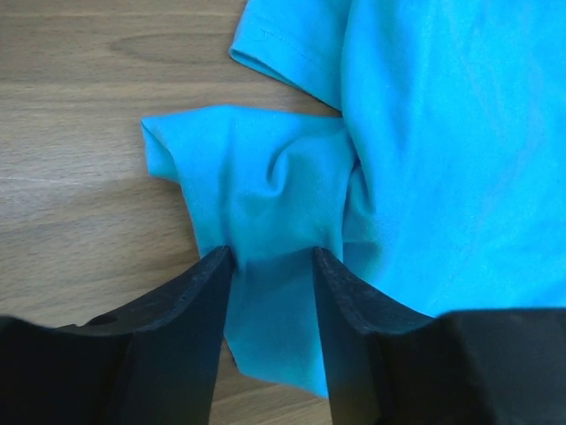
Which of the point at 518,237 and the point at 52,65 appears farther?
the point at 518,237

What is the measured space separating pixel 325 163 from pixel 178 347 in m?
0.088

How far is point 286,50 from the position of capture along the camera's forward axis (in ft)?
0.513

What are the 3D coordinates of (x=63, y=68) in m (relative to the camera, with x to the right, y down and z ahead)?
(-0.087, -0.058, 0.134)

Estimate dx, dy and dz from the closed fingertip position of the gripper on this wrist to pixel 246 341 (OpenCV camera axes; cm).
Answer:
(-1.2, 4.0, 0.6)

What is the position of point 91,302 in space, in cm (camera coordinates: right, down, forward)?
(-8.1, 3.5, 14.3)

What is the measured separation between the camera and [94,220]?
0.462 ft

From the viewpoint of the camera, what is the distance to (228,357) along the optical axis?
0.162 metres

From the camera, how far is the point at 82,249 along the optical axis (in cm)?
14.0

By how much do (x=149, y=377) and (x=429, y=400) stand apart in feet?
0.157

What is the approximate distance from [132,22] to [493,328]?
0.163m

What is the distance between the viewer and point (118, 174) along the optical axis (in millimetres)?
143

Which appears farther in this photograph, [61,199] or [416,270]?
[416,270]

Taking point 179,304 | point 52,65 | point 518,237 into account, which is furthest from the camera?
point 518,237

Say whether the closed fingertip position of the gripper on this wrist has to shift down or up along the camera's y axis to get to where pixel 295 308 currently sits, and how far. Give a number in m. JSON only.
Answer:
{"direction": "down", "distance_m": 0.023}

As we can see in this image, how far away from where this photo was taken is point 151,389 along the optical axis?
0.210ft

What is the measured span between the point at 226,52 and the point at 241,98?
0.068 ft

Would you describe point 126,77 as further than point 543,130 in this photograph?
No

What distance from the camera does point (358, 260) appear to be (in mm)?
151

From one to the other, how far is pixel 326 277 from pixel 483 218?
0.108m

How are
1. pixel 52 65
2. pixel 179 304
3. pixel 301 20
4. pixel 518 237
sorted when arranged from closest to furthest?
1. pixel 179 304
2. pixel 52 65
3. pixel 301 20
4. pixel 518 237

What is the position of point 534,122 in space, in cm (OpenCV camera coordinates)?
(14.0, -5.3, 19.2)

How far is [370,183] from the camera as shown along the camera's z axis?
0.447ft

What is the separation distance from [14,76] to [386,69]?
0.465ft

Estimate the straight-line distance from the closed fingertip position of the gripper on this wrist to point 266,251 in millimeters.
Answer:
5

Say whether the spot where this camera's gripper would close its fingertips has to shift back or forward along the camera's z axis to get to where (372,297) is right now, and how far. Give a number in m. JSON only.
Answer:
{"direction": "back", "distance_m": 0.060}

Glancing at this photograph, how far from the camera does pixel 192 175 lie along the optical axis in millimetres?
136
